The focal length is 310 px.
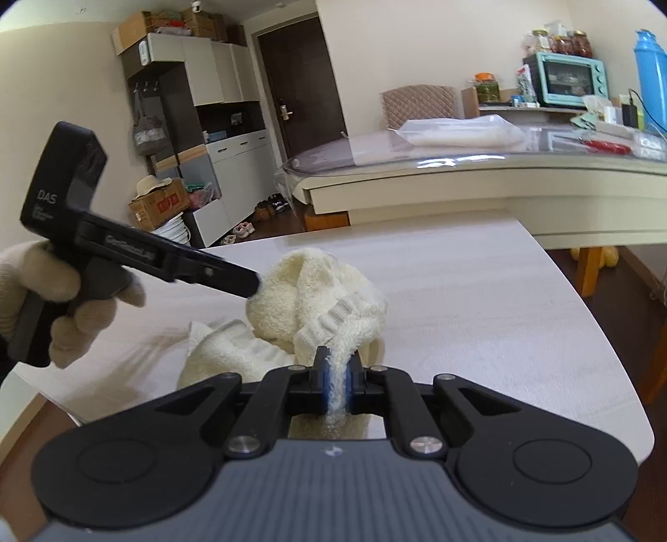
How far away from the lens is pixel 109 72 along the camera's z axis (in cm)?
145.7

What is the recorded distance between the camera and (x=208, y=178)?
7.762 ft

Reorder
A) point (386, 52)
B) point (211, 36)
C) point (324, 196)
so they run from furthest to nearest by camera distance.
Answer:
point (211, 36) → point (386, 52) → point (324, 196)

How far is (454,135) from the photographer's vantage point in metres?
0.412

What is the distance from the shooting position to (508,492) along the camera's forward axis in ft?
0.128

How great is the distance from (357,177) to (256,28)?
3.616 m

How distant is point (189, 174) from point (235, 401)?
2.775 metres

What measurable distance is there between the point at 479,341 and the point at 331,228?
0.331m

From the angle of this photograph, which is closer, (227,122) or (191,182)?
(191,182)

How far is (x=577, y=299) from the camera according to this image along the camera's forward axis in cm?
20.2

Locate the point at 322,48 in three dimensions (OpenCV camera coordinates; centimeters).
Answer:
(-13.2, -256.9, 270.1)

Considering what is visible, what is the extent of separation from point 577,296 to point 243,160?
3.036m

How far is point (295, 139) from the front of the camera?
3.371 m

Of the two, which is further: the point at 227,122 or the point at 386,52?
the point at 227,122

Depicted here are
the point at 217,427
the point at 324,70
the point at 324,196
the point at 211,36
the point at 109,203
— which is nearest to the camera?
the point at 217,427

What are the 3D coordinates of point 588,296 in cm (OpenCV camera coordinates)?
(115.2, 6.3, 105.7)

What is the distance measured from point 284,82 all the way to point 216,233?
2.035 m

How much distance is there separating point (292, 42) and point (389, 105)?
2.269 meters

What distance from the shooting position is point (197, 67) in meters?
2.002

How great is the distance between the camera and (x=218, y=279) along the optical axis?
176 mm

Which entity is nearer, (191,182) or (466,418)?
(466,418)

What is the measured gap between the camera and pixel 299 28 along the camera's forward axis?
2601 millimetres

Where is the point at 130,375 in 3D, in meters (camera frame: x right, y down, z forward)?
(-0.203, 0.093, 0.248)
